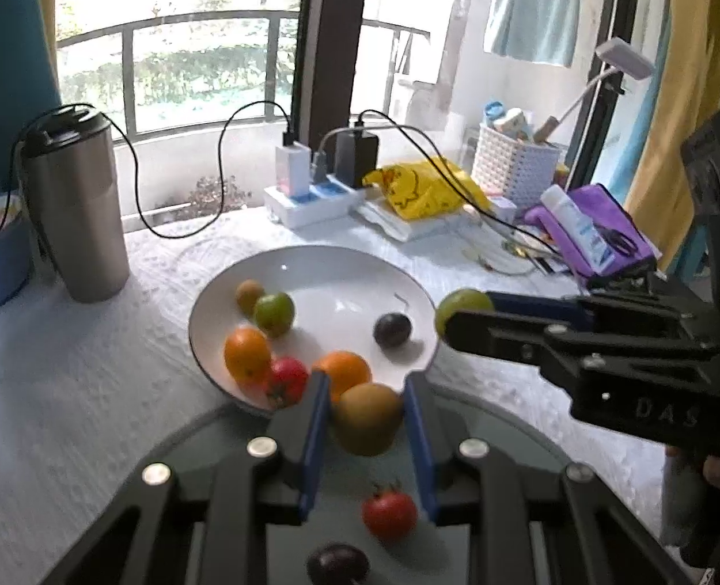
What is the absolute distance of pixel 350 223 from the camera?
1.355ft

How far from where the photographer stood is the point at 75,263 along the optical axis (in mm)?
231

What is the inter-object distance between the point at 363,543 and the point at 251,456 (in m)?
0.124

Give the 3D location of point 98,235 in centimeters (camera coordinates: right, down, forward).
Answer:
(-22.1, -4.8, 23.6)

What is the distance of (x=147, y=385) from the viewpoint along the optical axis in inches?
8.28

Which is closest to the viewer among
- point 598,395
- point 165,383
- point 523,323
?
point 598,395

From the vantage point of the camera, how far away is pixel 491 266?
1.218 feet

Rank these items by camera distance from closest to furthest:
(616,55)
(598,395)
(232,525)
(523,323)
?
(232,525), (598,395), (523,323), (616,55)

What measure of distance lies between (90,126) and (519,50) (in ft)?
5.665

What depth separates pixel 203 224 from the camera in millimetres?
381

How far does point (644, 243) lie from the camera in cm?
39.8

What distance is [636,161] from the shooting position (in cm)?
85.8

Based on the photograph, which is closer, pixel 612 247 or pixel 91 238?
pixel 91 238

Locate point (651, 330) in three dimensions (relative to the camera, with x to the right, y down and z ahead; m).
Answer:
(0.135, 0.017, 0.122)

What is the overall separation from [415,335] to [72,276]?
0.984ft

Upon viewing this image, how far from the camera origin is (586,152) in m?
0.823

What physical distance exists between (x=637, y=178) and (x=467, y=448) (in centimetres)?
103.3

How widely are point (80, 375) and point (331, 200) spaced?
12.66 inches

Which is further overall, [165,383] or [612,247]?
[612,247]

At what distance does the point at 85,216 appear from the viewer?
0.216 meters

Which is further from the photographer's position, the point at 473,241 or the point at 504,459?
the point at 473,241

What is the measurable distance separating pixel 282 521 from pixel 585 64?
5.428 ft

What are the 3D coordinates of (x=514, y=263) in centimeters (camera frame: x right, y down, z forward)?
(17.9, -3.3, 38.0)
